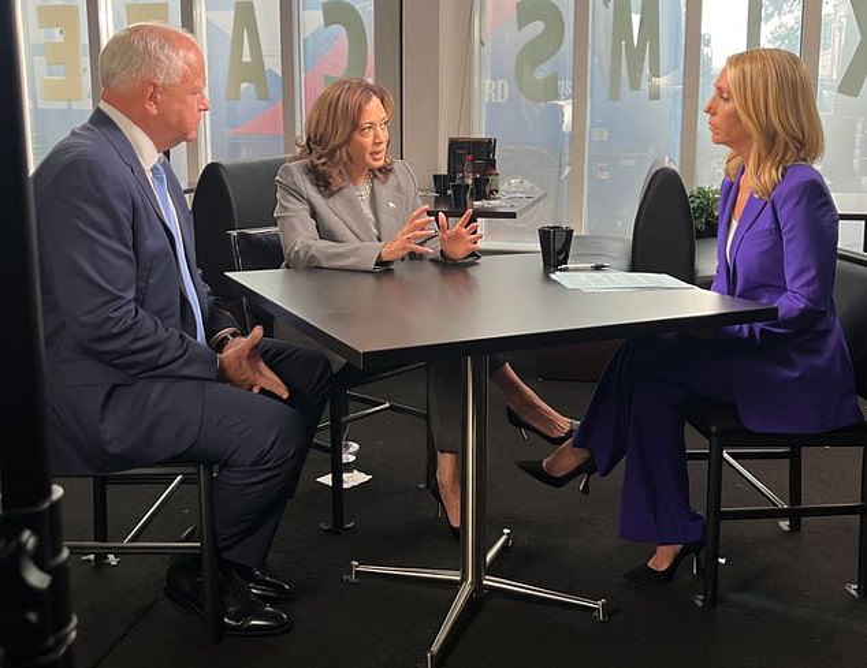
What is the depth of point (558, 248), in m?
2.516
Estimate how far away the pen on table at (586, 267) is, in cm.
254.7
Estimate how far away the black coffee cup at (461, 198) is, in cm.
386.9
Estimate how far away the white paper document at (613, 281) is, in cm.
228.3
